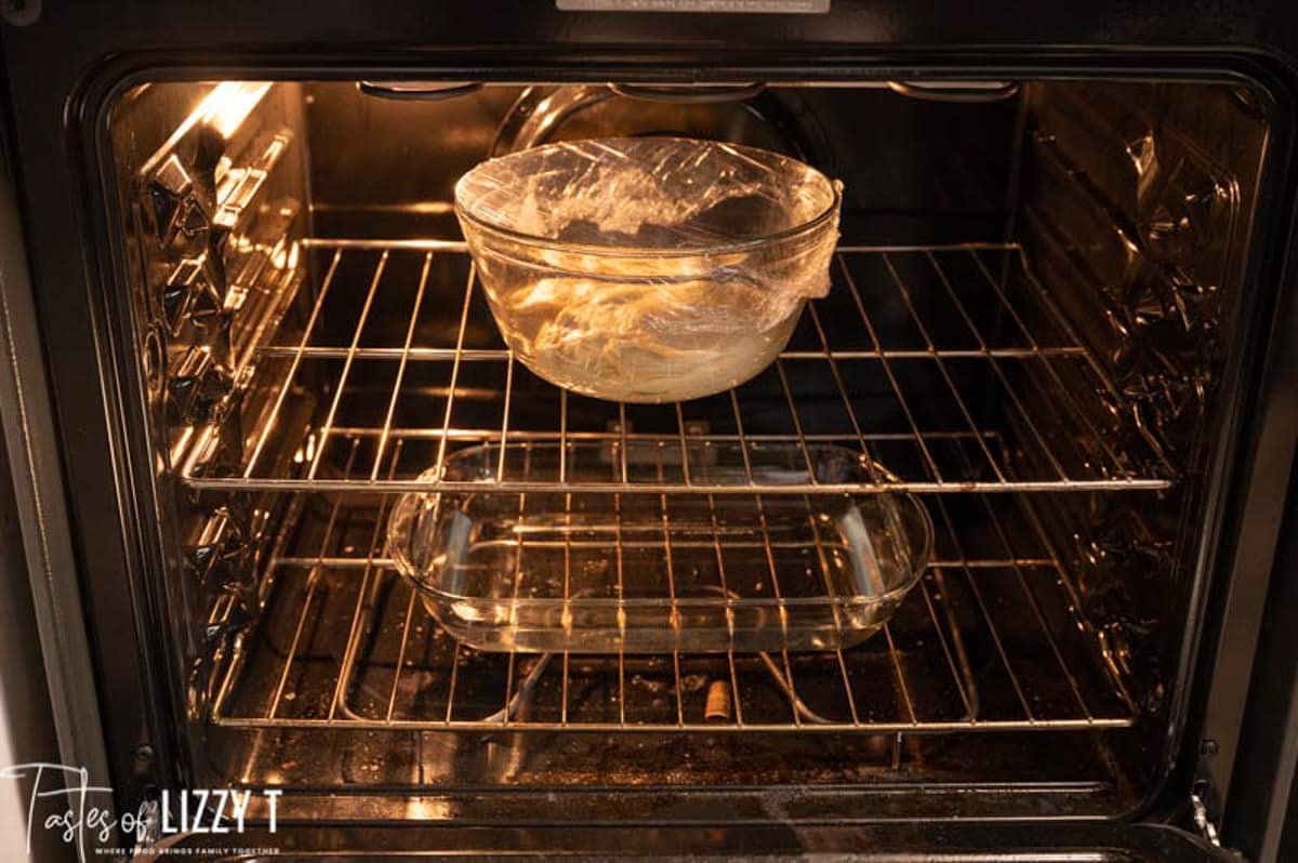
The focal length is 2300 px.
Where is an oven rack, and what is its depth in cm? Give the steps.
Location: (786, 402)
Edges: (195, 441), (1114, 387)
Size in the image = sqrt((1114 - 195)^2 + (441 - 387)^2) = 921 px
True size: about 64.7 cm
Depth = focal length * true size / size in the image = 2300 * 64.7 / 921 = 161.6 cm
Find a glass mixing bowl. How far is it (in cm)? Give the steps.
Location: (648, 260)
Edges: (474, 257), (830, 262)
Size in the image = sqrt((830 - 474)^2 + (262 - 257)^2) = 356 px
True size: about 21.3 cm
Depth = focal length * true size / size in the image = 2300 * 21.3 / 356 = 137.6 cm
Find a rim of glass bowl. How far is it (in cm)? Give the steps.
Location: (658, 252)
Edges: (459, 215), (837, 208)
Size in the image = sqrt((837 - 459)^2 + (215 - 208)^2) = 378 px
True size: about 22.1 cm
Depth = focal length * true size / size in the image = 2300 * 22.1 / 378 = 134.5 cm
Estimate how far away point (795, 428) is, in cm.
162.9
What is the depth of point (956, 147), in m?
1.556
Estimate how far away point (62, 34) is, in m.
1.163
